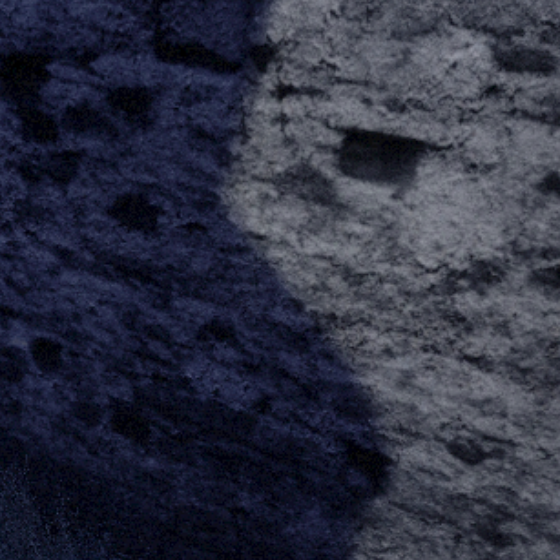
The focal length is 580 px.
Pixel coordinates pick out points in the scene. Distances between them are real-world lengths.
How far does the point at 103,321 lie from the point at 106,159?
2.34ft

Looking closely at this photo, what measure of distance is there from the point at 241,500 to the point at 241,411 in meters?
0.45

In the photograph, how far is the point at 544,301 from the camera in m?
1.82

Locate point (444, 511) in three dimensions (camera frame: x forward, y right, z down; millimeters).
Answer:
(2289, 595, 811)

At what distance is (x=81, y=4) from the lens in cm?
192

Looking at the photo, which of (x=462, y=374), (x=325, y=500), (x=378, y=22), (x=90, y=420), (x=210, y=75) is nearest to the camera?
(x=378, y=22)

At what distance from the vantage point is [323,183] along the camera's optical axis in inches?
74.8

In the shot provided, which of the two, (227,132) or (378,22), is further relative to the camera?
(227,132)

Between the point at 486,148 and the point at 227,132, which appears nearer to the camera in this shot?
the point at 486,148

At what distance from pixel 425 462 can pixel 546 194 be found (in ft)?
3.52

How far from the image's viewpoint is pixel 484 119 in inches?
64.7

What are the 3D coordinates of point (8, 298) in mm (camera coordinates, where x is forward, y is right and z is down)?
(2649, -1208, 59)

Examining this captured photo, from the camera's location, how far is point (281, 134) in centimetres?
188

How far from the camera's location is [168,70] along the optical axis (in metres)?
1.92

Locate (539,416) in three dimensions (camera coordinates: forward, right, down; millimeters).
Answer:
(1994, 840, 423)

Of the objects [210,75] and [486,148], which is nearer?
[486,148]

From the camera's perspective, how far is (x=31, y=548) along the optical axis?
9.66 ft

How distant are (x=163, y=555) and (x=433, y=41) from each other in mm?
2569

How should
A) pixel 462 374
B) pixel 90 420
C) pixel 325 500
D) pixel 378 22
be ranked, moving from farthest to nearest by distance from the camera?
pixel 90 420 → pixel 325 500 → pixel 462 374 → pixel 378 22

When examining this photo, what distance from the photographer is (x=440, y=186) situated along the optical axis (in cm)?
177

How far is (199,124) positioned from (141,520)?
1.92 meters

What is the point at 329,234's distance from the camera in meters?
1.97

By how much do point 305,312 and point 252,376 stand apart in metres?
0.38
